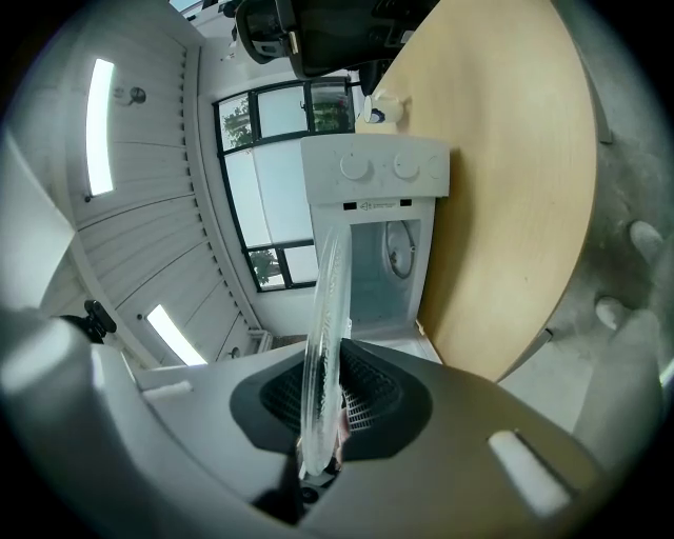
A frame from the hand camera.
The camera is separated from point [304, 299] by 3.04 m.
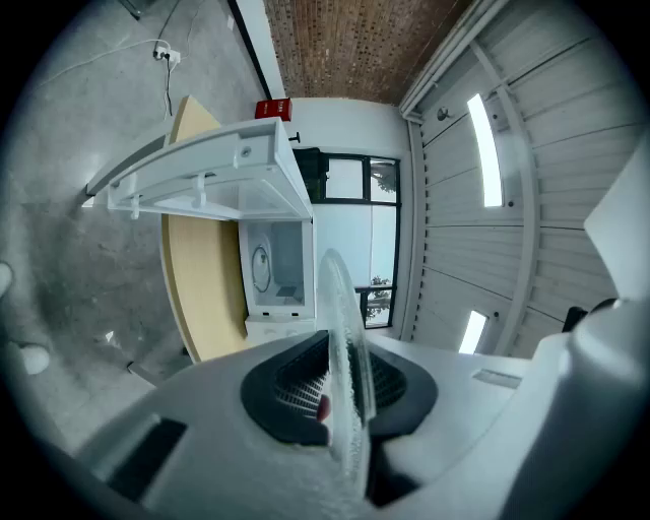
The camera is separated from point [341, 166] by 2.66 m.
